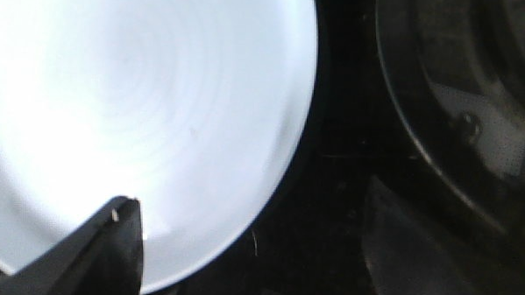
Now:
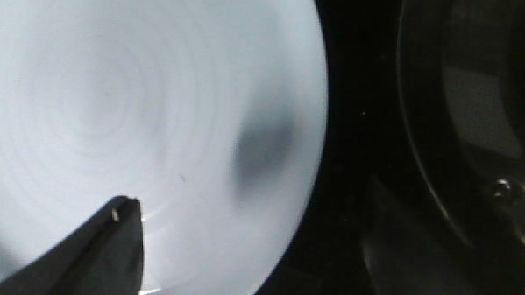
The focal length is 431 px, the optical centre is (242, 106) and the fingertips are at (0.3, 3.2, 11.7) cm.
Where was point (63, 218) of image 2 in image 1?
[83, 173]
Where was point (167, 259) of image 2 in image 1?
[177, 204]
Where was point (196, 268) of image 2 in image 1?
[203, 210]
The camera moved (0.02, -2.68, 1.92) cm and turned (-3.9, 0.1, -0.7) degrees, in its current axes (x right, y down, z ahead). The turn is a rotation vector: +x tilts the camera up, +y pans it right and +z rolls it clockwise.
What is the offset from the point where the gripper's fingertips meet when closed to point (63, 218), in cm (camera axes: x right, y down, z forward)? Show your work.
Same point in image 1: (83, 173)
Lens distortion: small
With the camera's turn undone = (83, 173) rotated by (3.9, -0.1, 0.7) degrees = (83, 141)
Shift in y = 141 - 218 = -77 px
Pixels from centre = 141 - 106 = 35 px
Depth = (focal length * move down - pixels from centre * move ahead) / shift = (431 * (-2.68) - 35 * 1.92) / (-77) = (-1155.08 - 67.2) / (-77) = -1222.28 / (-77) = 15.9 cm
Right of the camera = (x - centre x) * depth / focal length = (63 - 242) * 15.9 / 431 = -6.6 cm
Down from the camera = (y - centre y) * depth / focal length = (218 - 106) * 15.9 / 431 = 4.1 cm
From the fingertips = (right, down, depth) - fingertips = (-6.6, 4.1, 15.9) - (0.3, 3.2, 11.7) = (-6.9, 0.9, 4.2) cm
Between the fingers? no
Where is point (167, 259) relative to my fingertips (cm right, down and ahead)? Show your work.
Same point in image 1: (177, 204)
Lens distortion: small
With the camera's turn undone = (177, 204) rotated by (3.9, -0.1, 0.7) degrees = (176, 173)
Shift in y = 173 - 259 = -86 px
Pixels from centre = 173 - 106 = 67 px
Depth = (focal length * move down - pixels from centre * move ahead) / shift = (431 * (-2.68) - 67 * 1.92) / (-86) = (-1155.08 - 128.64) / (-86) = -1283.72 / (-86) = 14.9 cm
Right of the camera = (x - centre x) * depth / focal length = (167 - 242) * 14.9 / 431 = -2.6 cm
Down from the camera = (y - centre y) * depth / focal length = (259 - 106) * 14.9 / 431 = 5.3 cm
From the fingertips = (right, down, depth) - fingertips = (-2.6, 5.3, 14.9) - (0.3, 3.2, 11.7) = (-2.9, 2.1, 3.2) cm
Between the fingers? no
